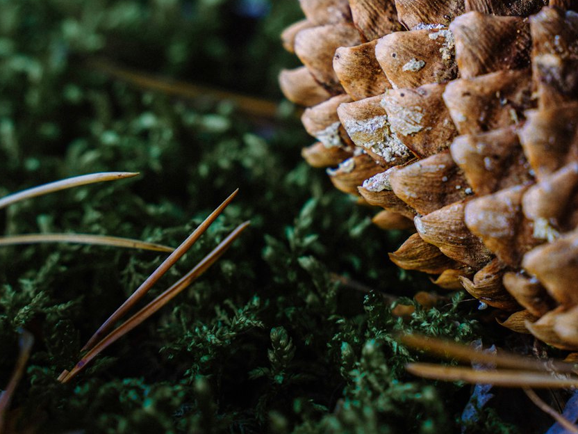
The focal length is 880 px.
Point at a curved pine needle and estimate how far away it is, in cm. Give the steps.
Location: (153, 305)
Edges: (57, 380), (249, 224)
Apparent size = √((249 − 57)² + (380 − 224)²) = 247 px
Actual size ≈ 3.0 cm
Distance from the camera = focal length × actual size ÷ apparent size = 880 × 3.0 ÷ 247 = 10.7 cm
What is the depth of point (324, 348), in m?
0.11
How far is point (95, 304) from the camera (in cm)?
11.3
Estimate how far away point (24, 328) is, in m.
0.11
